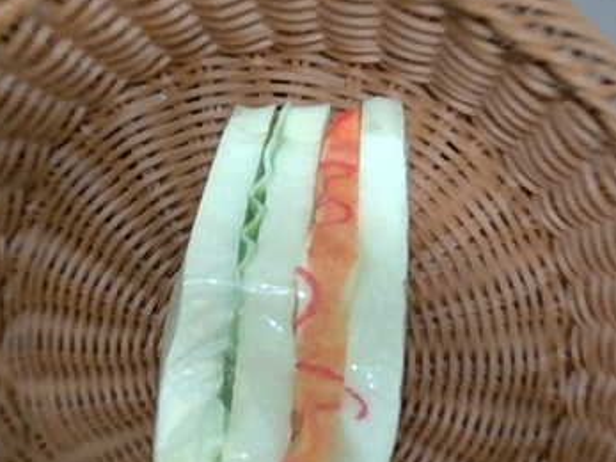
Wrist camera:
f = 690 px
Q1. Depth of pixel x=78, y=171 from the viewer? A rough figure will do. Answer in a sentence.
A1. The distance between the camera and pixel x=78, y=171 comes out to 261 millimeters.

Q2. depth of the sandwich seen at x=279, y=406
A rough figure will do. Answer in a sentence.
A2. The sandwich seen at x=279, y=406 lies at roughly 135 millimeters from the camera.

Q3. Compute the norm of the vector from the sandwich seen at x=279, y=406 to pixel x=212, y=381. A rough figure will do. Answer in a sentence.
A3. The 3D distance between the sandwich seen at x=279, y=406 and pixel x=212, y=381 comes to 15 millimeters.

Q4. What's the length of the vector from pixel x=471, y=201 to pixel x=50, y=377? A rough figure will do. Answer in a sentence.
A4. The distance separating pixel x=471, y=201 and pixel x=50, y=377 is roughly 176 millimeters.

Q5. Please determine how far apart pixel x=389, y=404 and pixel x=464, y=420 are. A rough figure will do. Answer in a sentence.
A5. The distance from pixel x=389, y=404 to pixel x=464, y=420 is 127 millimeters.

